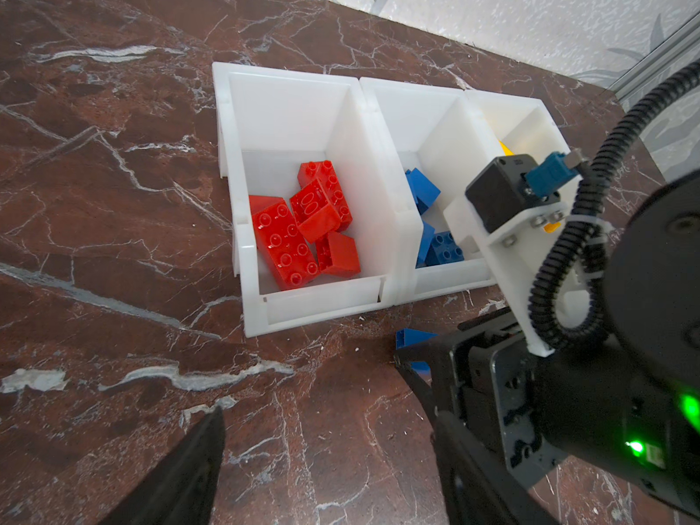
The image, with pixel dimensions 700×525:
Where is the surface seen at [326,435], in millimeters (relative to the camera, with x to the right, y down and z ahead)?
(-18, 120, 220)

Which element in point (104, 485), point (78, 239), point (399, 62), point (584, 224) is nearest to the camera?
point (584, 224)

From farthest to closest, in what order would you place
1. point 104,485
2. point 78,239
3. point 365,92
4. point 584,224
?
1. point 365,92
2. point 78,239
3. point 104,485
4. point 584,224

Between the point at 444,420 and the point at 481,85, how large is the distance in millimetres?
536

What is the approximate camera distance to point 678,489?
107mm

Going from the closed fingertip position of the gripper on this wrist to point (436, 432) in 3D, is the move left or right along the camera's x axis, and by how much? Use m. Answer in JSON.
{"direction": "right", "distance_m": 0.035}

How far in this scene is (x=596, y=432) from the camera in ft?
0.41

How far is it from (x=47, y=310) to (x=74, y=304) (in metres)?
0.01

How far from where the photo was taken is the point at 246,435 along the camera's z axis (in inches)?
7.89

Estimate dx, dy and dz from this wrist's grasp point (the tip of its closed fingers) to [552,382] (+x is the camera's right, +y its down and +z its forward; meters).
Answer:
(0.100, 0.001, 0.048)

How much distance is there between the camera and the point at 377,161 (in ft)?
0.76

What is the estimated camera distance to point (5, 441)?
15.5 cm

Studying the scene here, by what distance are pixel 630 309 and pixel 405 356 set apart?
15.4 cm

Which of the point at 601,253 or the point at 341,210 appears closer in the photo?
the point at 601,253

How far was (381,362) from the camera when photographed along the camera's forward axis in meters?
0.26

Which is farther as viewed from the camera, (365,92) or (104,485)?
(365,92)

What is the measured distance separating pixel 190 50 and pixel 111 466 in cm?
35.7

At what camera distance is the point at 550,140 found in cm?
34.9

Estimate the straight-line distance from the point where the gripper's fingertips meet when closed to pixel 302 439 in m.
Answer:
0.14

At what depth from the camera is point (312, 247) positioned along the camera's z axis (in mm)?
258

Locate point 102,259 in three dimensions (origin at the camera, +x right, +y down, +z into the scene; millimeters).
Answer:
(-183, -2, 205)

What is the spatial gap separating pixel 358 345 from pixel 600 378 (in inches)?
6.27

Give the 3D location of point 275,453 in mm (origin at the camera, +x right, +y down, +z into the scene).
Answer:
(-53, 124, 203)

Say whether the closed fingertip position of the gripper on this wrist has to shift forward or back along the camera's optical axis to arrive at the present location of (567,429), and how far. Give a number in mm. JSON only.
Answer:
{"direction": "forward", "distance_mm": 42}

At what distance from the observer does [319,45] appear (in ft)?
1.26

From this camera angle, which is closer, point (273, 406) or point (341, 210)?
point (273, 406)

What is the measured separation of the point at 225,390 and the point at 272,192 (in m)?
0.16
